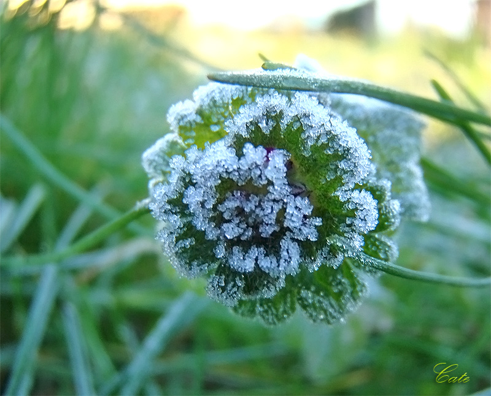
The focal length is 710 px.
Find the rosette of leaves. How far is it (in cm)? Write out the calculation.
Pixel: (270, 202)
Opposite edges: (169, 118), (366, 287)
Apparent span = √((366 − 169)² + (287 − 118)²) = 260 px
True span ≈ 2.7 cm
Depth = focal length × true span ÷ apparent span = 710 × 2.7 ÷ 260 = 7.4 cm
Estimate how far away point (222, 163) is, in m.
0.071
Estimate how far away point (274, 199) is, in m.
0.072
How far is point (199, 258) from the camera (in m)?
0.076
